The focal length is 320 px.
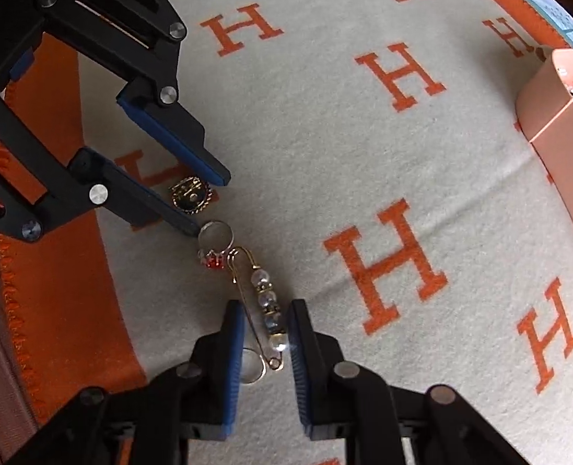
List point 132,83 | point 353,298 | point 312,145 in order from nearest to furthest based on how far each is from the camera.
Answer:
point 132,83, point 353,298, point 312,145

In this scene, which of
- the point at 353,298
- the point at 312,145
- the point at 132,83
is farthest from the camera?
the point at 312,145

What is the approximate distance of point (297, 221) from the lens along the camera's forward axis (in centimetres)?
14.2

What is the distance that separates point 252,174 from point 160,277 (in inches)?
2.53

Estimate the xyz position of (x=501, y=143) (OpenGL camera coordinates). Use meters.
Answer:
(0.129, 0.052, -0.154)

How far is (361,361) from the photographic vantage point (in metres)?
0.124

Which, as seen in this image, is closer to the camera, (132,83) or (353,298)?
(132,83)

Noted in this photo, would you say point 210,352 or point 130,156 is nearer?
point 210,352

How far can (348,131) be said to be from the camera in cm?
15.5

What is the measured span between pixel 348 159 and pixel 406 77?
0.241 feet

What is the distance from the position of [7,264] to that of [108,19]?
0.147 metres

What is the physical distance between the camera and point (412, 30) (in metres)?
0.181

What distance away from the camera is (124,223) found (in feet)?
0.465

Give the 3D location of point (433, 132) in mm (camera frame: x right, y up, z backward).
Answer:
(81, 53, -155)

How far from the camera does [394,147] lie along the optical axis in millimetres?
153

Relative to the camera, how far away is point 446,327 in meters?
0.127

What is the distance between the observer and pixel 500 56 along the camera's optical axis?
0.178 meters

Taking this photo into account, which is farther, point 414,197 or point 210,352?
point 414,197

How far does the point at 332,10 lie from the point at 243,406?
246mm

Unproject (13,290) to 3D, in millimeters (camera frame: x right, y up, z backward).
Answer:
(-153, -35, -129)

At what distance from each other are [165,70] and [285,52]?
9.5 cm

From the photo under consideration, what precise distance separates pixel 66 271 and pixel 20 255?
0.132 feet

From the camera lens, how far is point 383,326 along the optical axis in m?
0.129
